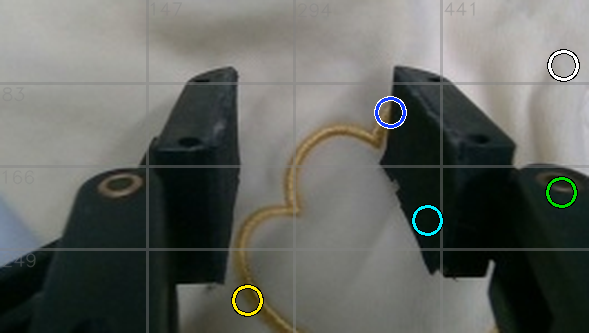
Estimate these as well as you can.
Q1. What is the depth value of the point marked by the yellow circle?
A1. The point marked by the yellow circle sits about 108 mm away.

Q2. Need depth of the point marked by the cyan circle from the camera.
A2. About 89 mm.

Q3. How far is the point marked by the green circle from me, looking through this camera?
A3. 73 mm.

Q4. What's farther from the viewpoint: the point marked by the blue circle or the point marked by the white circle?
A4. The point marked by the white circle is further away.

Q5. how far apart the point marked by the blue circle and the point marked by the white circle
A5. Just about 60 mm.

